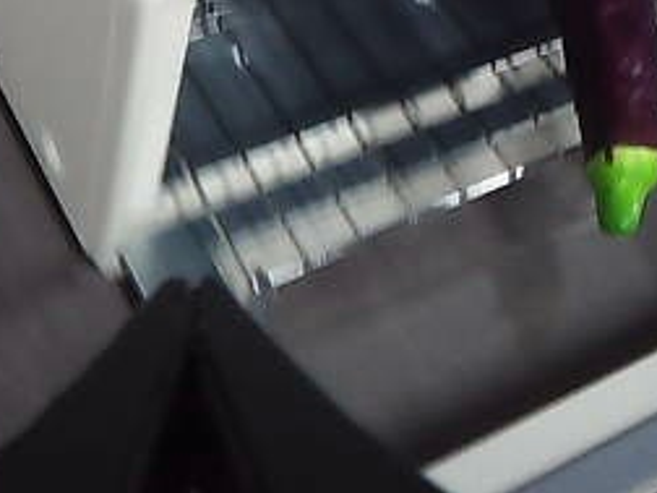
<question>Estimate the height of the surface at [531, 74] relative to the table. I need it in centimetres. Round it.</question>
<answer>roughly 2 centimetres</answer>
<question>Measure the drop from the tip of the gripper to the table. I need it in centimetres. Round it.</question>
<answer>roughly 33 centimetres</answer>
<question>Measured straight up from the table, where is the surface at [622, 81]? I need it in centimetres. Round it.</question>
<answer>roughly 11 centimetres</answer>
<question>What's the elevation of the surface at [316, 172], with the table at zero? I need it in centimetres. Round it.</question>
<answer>roughly 3 centimetres</answer>
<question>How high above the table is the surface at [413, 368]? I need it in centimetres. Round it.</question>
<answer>roughly 0 centimetres</answer>
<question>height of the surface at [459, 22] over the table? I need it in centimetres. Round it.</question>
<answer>roughly 2 centimetres</answer>
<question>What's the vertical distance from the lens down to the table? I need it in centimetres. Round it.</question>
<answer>roughly 44 centimetres</answer>
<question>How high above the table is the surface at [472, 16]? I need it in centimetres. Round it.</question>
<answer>roughly 2 centimetres</answer>
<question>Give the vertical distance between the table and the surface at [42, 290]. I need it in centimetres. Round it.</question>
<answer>roughly 0 centimetres</answer>
